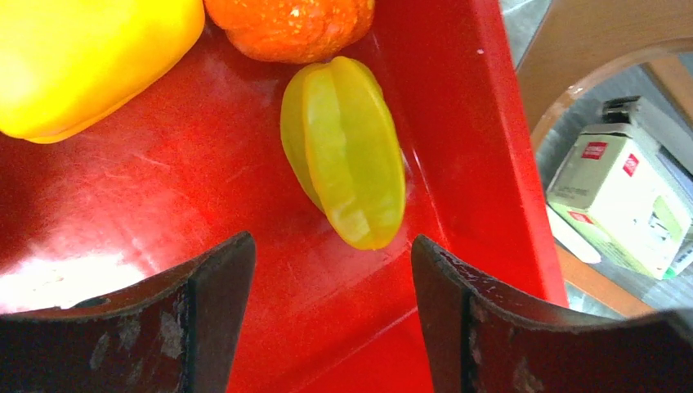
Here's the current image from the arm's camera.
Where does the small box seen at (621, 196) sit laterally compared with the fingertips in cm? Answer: The side-to-side move that centers the gripper on the small box seen at (621, 196) is 17.8 cm right.
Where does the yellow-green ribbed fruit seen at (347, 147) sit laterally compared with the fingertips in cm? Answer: The side-to-side move that centers the gripper on the yellow-green ribbed fruit seen at (347, 147) is 0.7 cm right.
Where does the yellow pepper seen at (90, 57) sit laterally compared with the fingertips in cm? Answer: The side-to-side move that centers the gripper on the yellow pepper seen at (90, 57) is 6.9 cm left.
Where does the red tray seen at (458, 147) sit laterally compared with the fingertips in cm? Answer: The side-to-side move that centers the gripper on the red tray seen at (458, 147) is 6.4 cm right.
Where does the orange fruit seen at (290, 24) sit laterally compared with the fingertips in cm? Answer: The side-to-side move that centers the gripper on the orange fruit seen at (290, 24) is 1.4 cm left.
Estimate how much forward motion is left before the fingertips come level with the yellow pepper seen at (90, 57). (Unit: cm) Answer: Projected onto the approach axis, the distance from the fingertips to the yellow pepper seen at (90, 57) comes to 1.5 cm.
